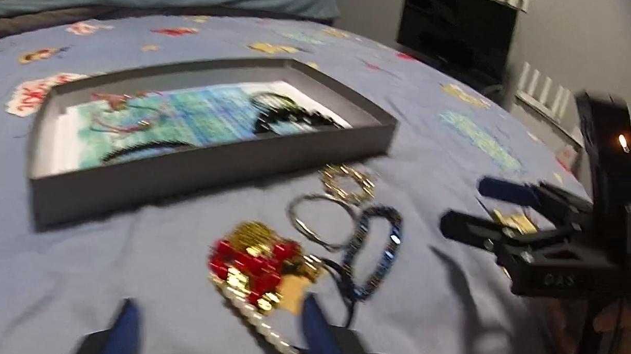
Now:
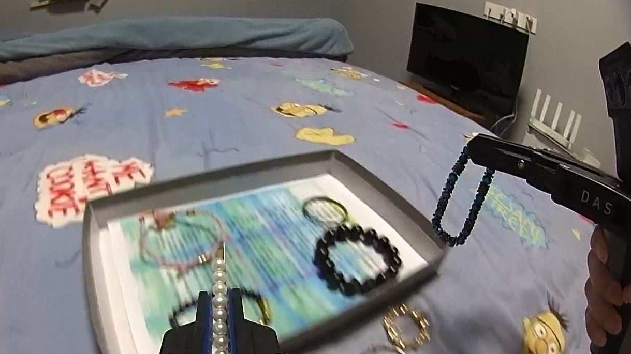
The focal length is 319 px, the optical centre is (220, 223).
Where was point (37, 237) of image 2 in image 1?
[4, 123]
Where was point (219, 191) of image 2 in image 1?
[173, 84]
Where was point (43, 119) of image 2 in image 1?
[28, 57]
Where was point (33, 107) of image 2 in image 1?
[20, 51]
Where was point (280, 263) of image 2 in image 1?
[219, 130]
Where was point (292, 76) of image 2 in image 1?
[272, 29]
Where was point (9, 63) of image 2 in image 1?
[1, 20]
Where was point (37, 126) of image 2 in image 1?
[21, 62]
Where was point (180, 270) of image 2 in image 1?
[122, 133]
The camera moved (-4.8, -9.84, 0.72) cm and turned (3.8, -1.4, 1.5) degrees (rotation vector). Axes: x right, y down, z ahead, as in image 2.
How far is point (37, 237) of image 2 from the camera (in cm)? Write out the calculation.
Match in image 1: (4, 123)
Lens distortion: too large to triangulate
Depth by eye ≈ 28.4 cm
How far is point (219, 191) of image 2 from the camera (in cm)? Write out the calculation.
Match in image 1: (173, 84)
Lens distortion: too large to triangulate
Depth by eye ≈ 33.8 cm
